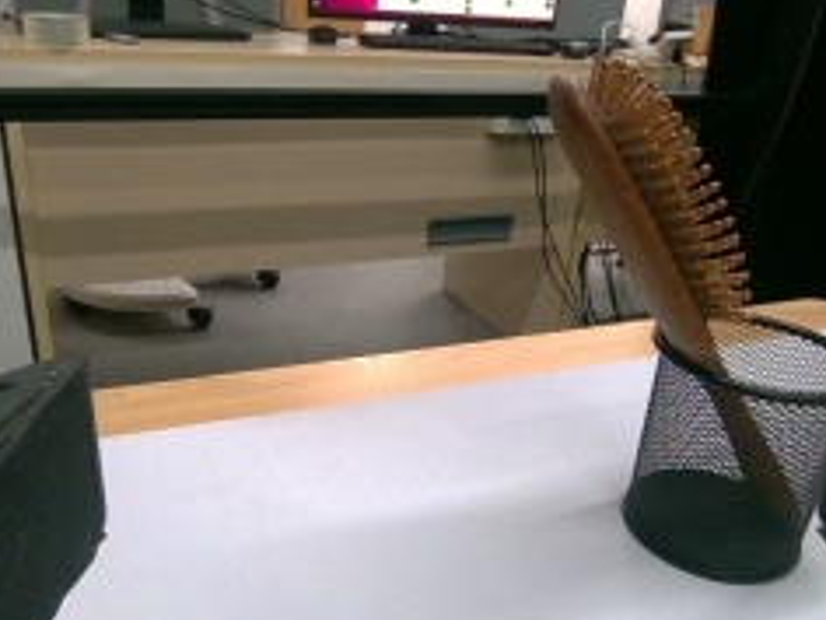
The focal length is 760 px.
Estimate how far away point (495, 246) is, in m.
1.728
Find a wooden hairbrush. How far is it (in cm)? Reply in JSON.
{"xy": [628, 141], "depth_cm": 27.9}
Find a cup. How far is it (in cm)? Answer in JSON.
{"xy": [736, 432], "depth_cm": 31.1}
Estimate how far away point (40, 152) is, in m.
1.297
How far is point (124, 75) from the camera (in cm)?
124.3
